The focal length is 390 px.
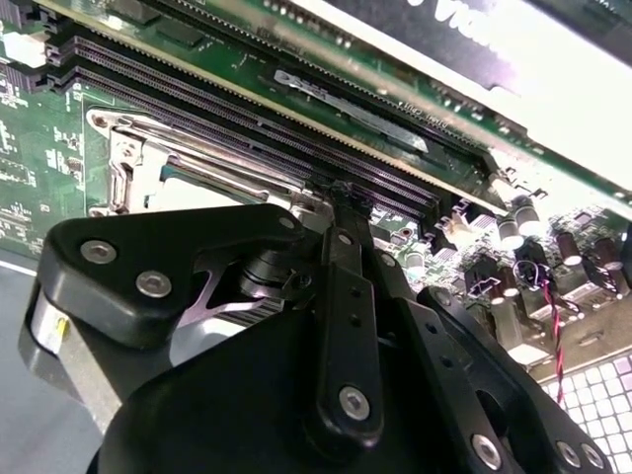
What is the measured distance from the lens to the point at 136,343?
2.74 inches

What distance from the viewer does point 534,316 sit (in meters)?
0.17

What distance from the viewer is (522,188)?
0.466 feet

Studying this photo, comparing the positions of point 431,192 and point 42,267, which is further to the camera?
point 431,192

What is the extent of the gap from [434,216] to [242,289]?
7.6cm

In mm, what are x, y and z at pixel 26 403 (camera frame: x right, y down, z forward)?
(-138, 81, 185)

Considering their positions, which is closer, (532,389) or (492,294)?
(532,389)

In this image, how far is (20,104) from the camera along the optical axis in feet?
0.46

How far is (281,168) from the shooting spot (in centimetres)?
14.5

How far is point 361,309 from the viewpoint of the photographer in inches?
3.36

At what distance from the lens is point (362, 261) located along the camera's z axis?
12.4 cm

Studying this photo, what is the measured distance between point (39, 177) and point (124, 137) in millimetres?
60

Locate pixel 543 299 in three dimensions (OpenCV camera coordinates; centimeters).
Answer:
(10.0, 2.8, 16.9)

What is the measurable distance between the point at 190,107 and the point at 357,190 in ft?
0.22

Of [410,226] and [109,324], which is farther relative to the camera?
[410,226]

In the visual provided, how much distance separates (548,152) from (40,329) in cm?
9.2

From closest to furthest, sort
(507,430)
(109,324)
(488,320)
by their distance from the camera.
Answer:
(109,324), (507,430), (488,320)

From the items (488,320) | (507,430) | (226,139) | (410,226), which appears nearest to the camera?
(507,430)

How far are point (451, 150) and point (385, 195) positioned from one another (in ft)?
0.10

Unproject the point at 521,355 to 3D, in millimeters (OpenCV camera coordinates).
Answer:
(94, 55, 175)

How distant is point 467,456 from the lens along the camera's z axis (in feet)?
0.20

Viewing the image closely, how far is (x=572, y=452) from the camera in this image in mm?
77

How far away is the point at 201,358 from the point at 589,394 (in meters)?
0.17
